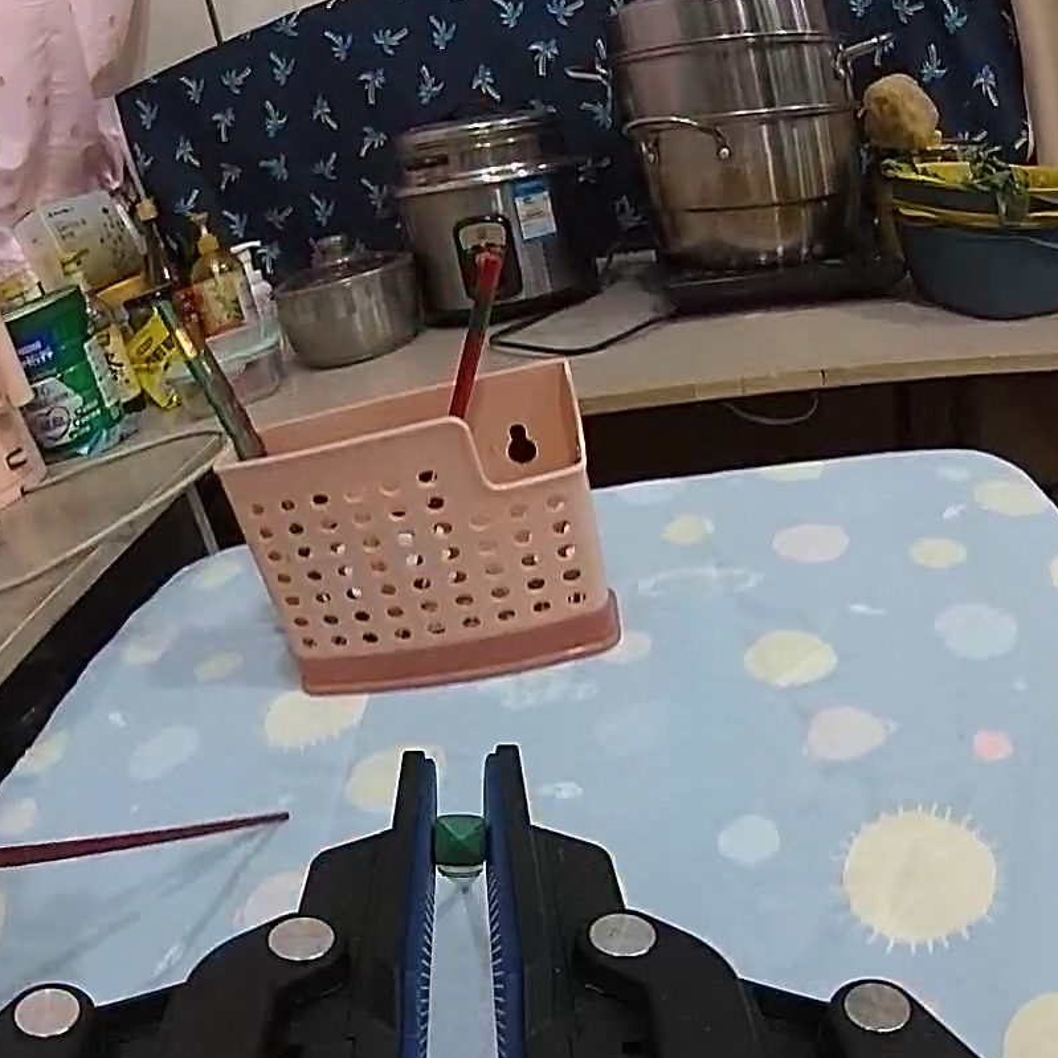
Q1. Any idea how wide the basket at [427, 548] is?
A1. 0.179 meters, roughly.

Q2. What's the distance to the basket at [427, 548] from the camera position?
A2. Close to 0.412 meters.

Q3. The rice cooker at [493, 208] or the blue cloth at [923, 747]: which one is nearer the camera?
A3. Should be the blue cloth.

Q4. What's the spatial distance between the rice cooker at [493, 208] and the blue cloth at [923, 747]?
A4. Close to 0.804 meters.

